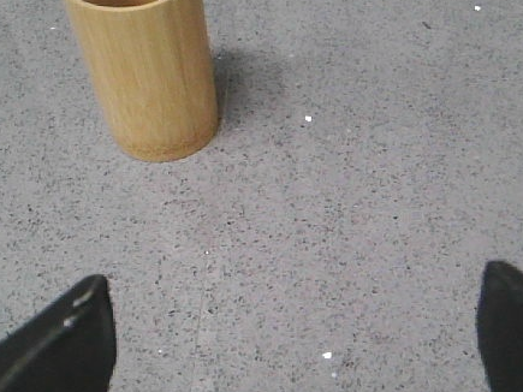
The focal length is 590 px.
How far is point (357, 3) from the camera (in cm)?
53.1
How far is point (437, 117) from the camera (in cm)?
43.9
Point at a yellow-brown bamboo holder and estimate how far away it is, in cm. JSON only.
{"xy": [142, 45], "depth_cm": 32.6}
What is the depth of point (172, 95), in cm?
36.0
